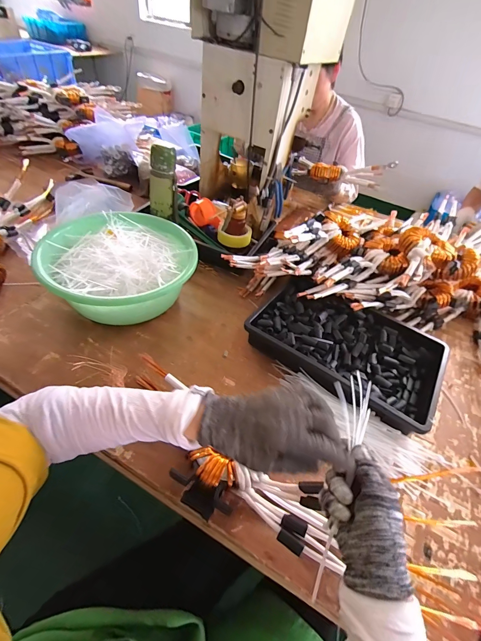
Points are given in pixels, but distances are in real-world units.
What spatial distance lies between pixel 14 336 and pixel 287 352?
52.9cm

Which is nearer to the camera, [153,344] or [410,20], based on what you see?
[153,344]

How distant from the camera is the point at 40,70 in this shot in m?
1.882

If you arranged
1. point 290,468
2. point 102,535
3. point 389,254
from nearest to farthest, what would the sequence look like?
1. point 290,468
2. point 389,254
3. point 102,535

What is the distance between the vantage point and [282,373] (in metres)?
0.608

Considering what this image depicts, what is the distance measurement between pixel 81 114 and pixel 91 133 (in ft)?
0.705

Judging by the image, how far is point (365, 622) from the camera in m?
0.265

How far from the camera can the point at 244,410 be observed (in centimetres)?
31.4

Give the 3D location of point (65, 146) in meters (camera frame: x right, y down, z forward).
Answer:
(-0.660, -0.657, 1.145)

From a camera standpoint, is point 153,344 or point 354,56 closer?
point 153,344

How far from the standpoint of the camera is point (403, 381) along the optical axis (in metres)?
0.610

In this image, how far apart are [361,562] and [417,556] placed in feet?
0.716

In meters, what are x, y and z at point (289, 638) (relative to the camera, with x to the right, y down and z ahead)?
(0.070, 0.449, 0.428)

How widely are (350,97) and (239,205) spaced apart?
220.8 centimetres

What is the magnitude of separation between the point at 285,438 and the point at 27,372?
496 mm

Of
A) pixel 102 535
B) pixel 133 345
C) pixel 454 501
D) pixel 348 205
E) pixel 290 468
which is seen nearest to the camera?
pixel 290 468

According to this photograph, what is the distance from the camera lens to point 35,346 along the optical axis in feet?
1.821

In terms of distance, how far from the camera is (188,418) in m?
0.311

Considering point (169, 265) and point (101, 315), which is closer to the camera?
point (101, 315)

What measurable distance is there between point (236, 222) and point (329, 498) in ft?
2.240

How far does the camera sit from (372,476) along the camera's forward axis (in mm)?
327

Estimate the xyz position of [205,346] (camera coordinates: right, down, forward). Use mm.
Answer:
(-75, 58, 662)

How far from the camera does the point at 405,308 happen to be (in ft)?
2.485
